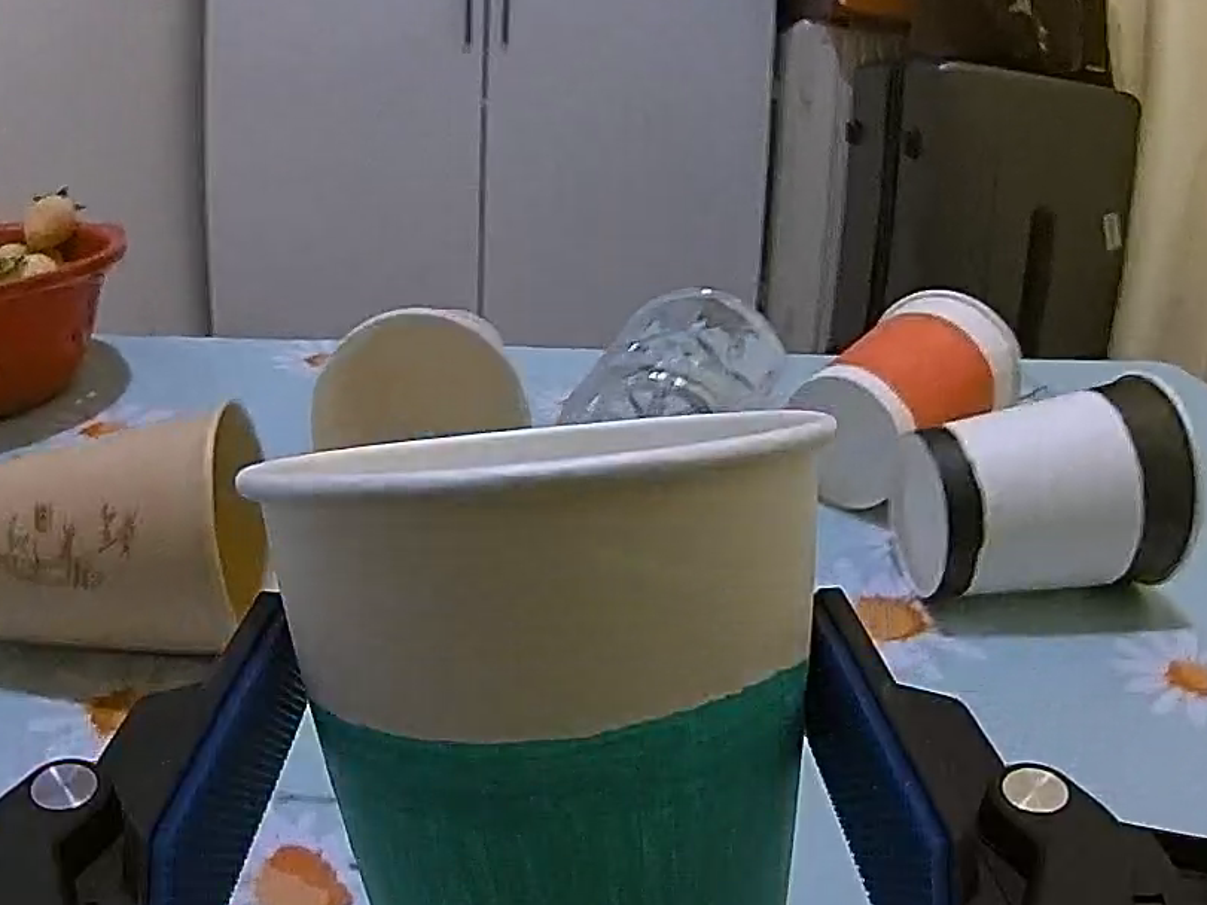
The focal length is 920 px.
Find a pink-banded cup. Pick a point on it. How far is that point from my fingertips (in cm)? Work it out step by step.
Where the fingertips would meet: at (553, 617), depth ≈ 13.1 cm
Pink-banded cup: at (418, 395), depth ≈ 30.7 cm
Ahead = object depth - fingertip depth = 30.7 - 13.1 = 17.6 cm
Right of the fingertips ≈ -4.5 cm
Down from the fingertips ≈ -2.9 cm
Total distance = √(ahead² + right² + down²) = √(17.6² + (-4.5)² + (-2.9)²) = 18.4 cm
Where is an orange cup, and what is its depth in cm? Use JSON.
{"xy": [910, 387], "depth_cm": 32.2}
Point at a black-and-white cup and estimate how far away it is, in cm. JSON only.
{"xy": [1051, 506], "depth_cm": 24.5}
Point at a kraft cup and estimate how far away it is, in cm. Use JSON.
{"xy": [106, 536], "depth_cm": 20.2}
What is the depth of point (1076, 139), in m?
1.071
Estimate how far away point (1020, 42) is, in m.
1.068
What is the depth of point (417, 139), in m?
1.552
